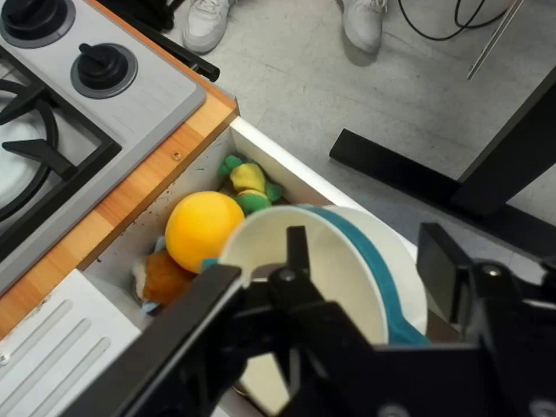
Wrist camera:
Q1. How far from the camera would you say point <330, 197> is? Use a full sentence.
A1. The camera is separated from point <330, 197> by 0.323 m.

Q2. How far from the camera would you say point <37, 346> is? Use a full sentence.
A2. The camera is separated from point <37, 346> by 0.278 m.

Q3. How far from the camera would you say point <66, 27> is? Use a full sentence.
A3. The camera is separated from point <66, 27> by 0.342 m.

Q4. How far from the camera would you say point <50, 311> is? Use a full sentence.
A4. The camera is separated from point <50, 311> by 0.284 m.

